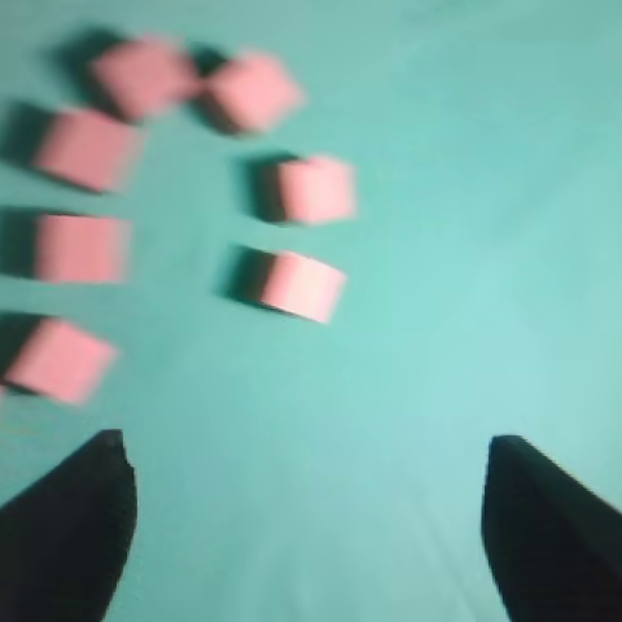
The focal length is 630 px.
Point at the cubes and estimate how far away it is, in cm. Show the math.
Position in the image: (303, 284)
Endpoints: (294, 313), (313, 260)
Apparent size = sqrt((313 - 294)**2 + (313 - 260)**2) = 56 px
Physical size ~ 3.0 cm
Depth = focal length * physical size / apparent size = 630 * 3.0 / 56 = 33.8 cm
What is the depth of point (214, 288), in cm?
34.1
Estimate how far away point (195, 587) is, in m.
0.347
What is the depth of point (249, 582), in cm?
36.0
